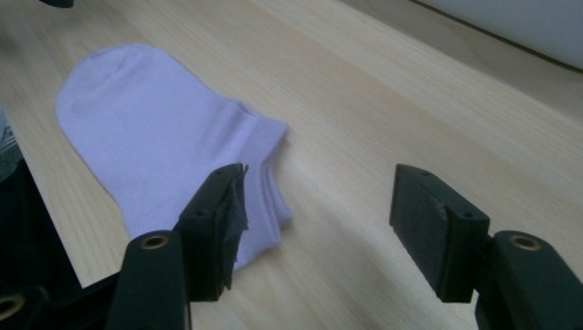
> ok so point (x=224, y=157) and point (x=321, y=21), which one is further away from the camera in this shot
point (x=321, y=21)
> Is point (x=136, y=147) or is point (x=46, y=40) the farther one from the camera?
point (x=46, y=40)
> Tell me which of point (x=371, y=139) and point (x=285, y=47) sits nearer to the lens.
point (x=371, y=139)
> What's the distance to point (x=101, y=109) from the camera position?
19.3 cm
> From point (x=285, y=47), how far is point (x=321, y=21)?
3.6 cm
